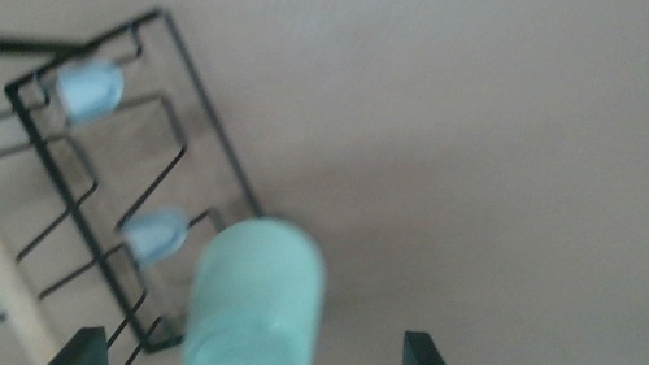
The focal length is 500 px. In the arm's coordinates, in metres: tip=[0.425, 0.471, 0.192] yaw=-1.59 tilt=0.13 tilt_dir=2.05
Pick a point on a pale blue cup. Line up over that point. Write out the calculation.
Pale blue cup: pixel (258, 283)
Going straight down, the gripper lands at: (306, 193)
Gap right in the picture ≈ -0.016 m
Gap up in the picture ≈ -0.019 m
Picture right, in the arm's axes = (cos(yaw), sin(yaw)) = (cos(-1.59), sin(-1.59)) = (-0.019, -1.000)
Picture up, in the arm's axes = (-sin(yaw), cos(yaw)) = (1.000, -0.019)
Move = gap right × picture right + gap up × picture up = -0.016 × (-0.019, -1.000) + (-0.019) × (1.000, -0.019) = (-0.019, 0.016) m
Goal = tip + move = (0.425, 0.471) + (-0.019, 0.016) = (0.406, 0.487) m
Distance to move = √((-0.019)² + 0.016²) = 0.025 m
Lined up before moving (within 0.02 m)? 0.025 ≥ 0.02, so no
